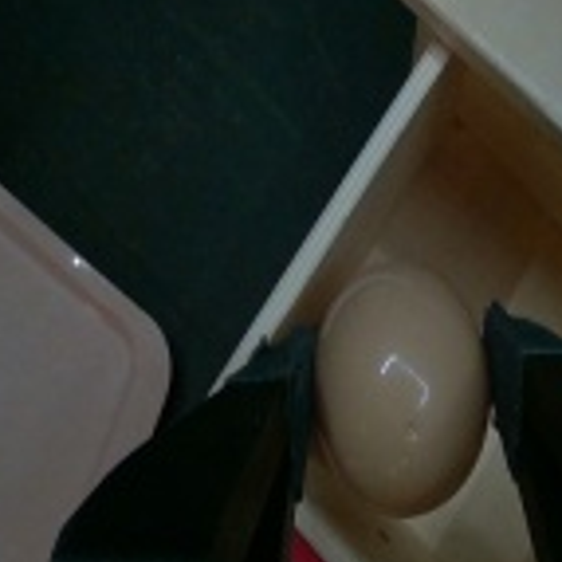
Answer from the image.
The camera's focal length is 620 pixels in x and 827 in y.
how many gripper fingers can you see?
Two gripper fingers are visible.
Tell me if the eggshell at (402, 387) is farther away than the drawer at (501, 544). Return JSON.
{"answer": false}
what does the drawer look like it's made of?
It looks like it's made of wood.
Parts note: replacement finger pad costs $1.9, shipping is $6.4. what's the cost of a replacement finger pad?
$1.9
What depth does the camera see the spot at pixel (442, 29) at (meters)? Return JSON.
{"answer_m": 0.147}
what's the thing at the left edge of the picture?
It's a pale pinkish, flat tray-like object with a rounded corner.
